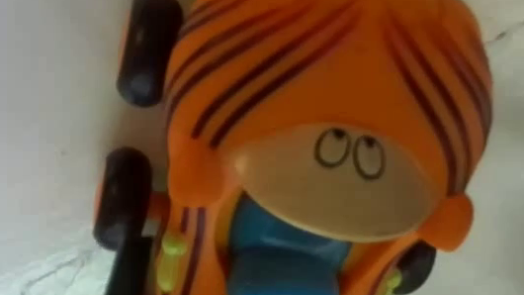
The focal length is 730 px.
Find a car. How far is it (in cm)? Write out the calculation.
Position in the image: (316, 170)
Opposite edges: (166, 143), (471, 203)
Size in pixels = sqrt((471 - 166)**2 + (203 - 143)**2) = 311 px
Physical size ~ 7.0 cm
Depth = focal length * physical size / size in pixels = 730 * 7.0 / 311 = 16.4 cm
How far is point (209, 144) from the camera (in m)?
0.154
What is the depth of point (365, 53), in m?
0.151
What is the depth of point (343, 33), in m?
0.151
